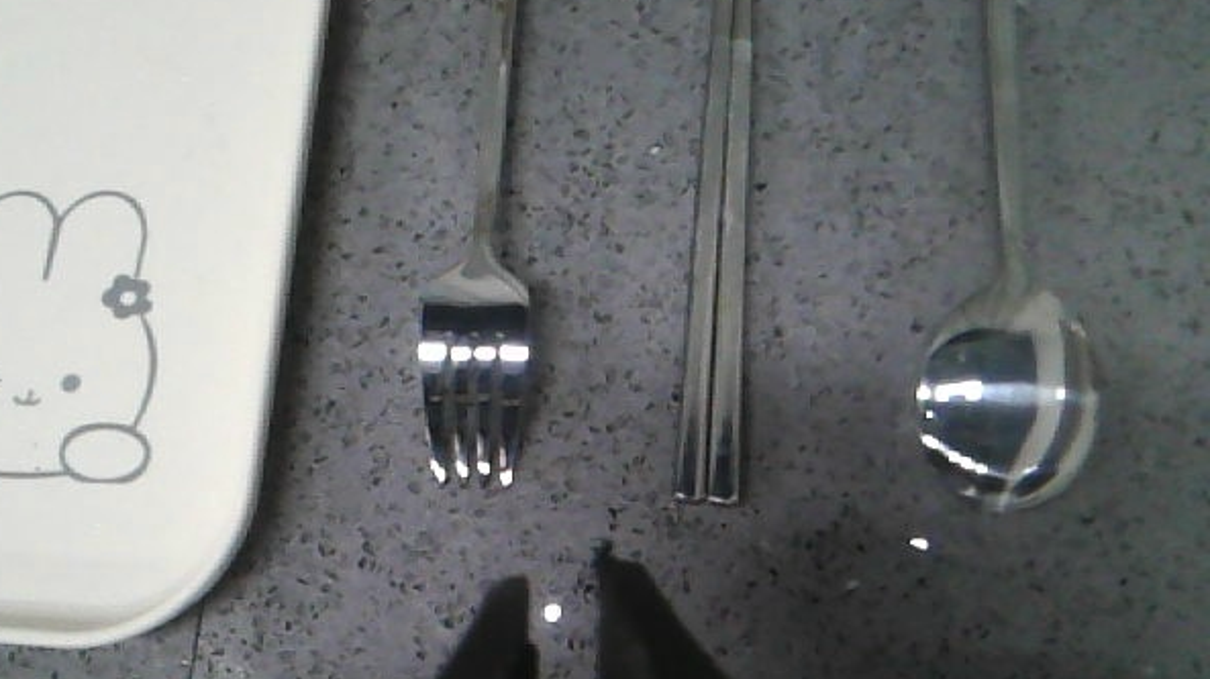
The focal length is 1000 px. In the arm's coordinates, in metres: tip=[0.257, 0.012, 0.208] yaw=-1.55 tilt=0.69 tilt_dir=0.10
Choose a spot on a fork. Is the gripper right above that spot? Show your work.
Fork: pixel (472, 351)
Where the gripper would land: (604, 675)
Gap right in the image: about -0.026 m
Gap up in the image: about 0.067 m
Image right, in the arm's axes = (cos(yaw), sin(yaw)) = (cos(-1.55), sin(-1.55)) = (0.021, -1.000)
Image up, in the arm's axes = (-sin(yaw), cos(yaw)) = (1.000, 0.021)
Move = gap right * image right + gap up * image up = -0.026 * (0.021, -1.000) + 0.067 * (1.000, 0.021) = (0.066, 0.027) m
Goal = tip + move = (0.257, 0.012) + (0.066, 0.027) = (0.323, 0.039) m
Distance to move = sqrt(0.066^2 + 0.027^2) = 0.071 m
Lined up (within 0.02 m)? 0.071 >= 0.02, so no
